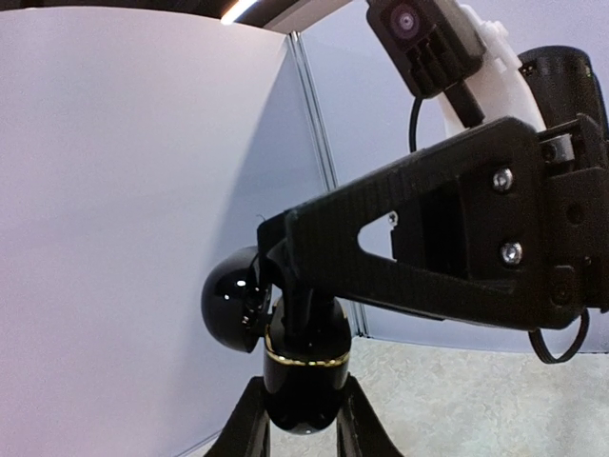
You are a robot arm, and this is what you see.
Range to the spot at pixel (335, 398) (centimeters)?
Estimated at 7.5cm.
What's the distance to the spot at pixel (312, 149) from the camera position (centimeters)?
Depth: 90.8cm.
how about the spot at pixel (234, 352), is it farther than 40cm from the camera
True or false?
True.
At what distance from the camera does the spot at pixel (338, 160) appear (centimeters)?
The spot at pixel (338, 160) sits about 90.6cm away.
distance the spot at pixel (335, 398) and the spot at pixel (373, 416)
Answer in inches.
About 0.4in, straight-line.
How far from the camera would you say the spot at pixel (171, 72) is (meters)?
About 0.610m.
